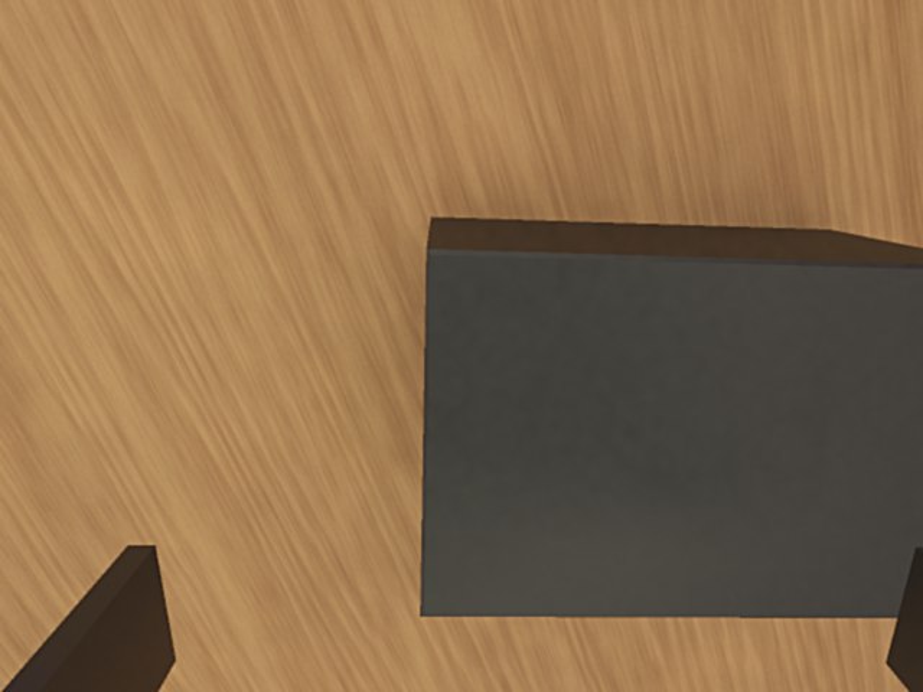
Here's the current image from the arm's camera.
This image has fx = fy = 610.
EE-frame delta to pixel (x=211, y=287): 7.4 cm left; 3.2 cm up; 7.4 cm forward.
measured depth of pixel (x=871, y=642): 19.5 cm.
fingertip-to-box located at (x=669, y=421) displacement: 2.7 cm right; 1.8 cm up; 2.5 cm forward.
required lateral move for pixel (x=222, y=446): Left.
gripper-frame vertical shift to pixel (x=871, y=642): 8.5 cm down.
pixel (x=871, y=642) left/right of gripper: Right.
